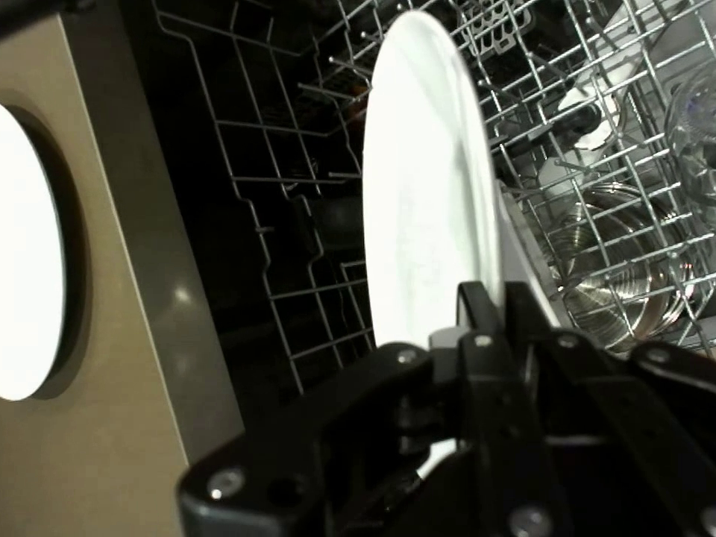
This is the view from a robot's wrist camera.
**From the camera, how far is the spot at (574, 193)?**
18.5 in

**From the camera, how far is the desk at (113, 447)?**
13.5 in

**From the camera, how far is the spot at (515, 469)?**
3.1 in

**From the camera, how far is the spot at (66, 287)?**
12.9 in

